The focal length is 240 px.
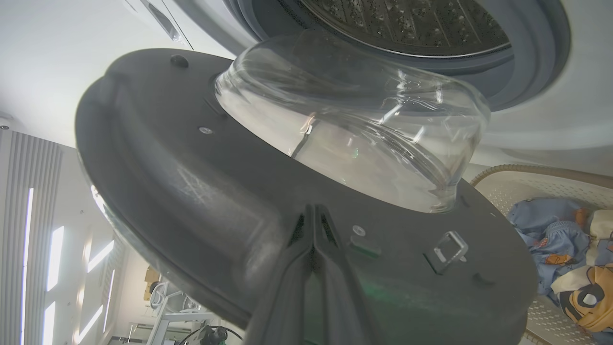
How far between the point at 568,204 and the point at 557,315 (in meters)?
0.185

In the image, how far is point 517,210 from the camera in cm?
41.3

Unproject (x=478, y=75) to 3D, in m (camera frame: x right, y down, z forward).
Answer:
(0.244, -0.163, 0.323)

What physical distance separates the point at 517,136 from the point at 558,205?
0.588ft

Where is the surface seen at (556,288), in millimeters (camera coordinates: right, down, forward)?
(399, 154, 351)

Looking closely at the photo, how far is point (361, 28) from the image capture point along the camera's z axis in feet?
1.165

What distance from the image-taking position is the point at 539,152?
1.031 feet

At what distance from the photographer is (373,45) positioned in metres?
0.362

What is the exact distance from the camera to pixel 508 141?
1.137 feet

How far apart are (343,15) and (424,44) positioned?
0.457 feet

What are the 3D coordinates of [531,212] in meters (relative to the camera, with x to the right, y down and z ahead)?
(0.406, 0.039, 0.408)

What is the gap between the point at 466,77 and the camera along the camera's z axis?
12.95 inches

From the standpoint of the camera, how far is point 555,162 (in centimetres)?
32.0

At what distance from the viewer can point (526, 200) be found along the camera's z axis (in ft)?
1.310

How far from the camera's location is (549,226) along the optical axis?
0.414 m
